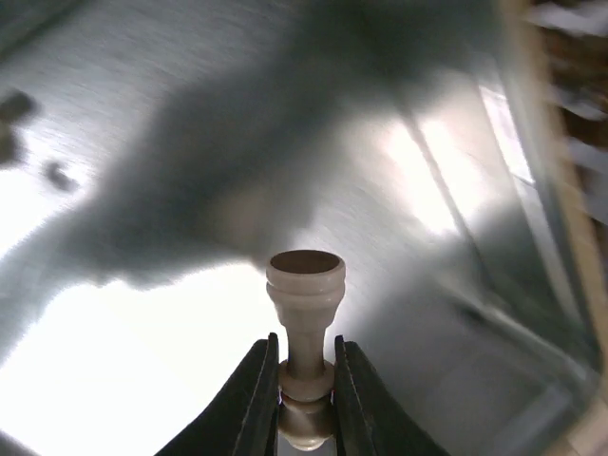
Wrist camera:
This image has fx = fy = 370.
the tin @ [142, 380] vs the spot at pixel [298, 369], which is further away -> tin @ [142, 380]
Order the spot at pixel [373, 28] and the spot at pixel [561, 262] by distance to the camera: which is closest? -> spot at pixel [373, 28]
How far away from the viewer does the spot at pixel [388, 136] sit? (Unit: meters) Number only. -> 0.126
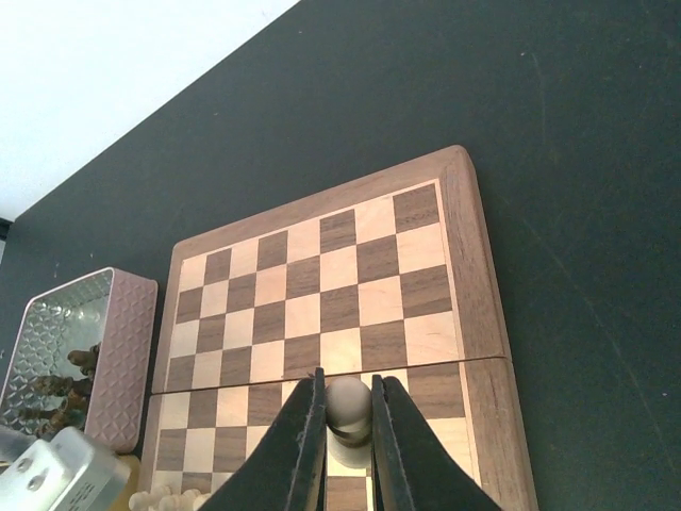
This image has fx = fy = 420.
the cream pawn @ [348, 401] vs the board @ [319, 287], which is further away -> board
Order the spot at pixel [113, 115] and the spot at pixel [510, 456] by distance to the camera: which is closest? -> spot at pixel [510, 456]
How far away from the viewer does the spot at pixel [678, 358] sit? (Unit: meters) Number only. -> 0.201
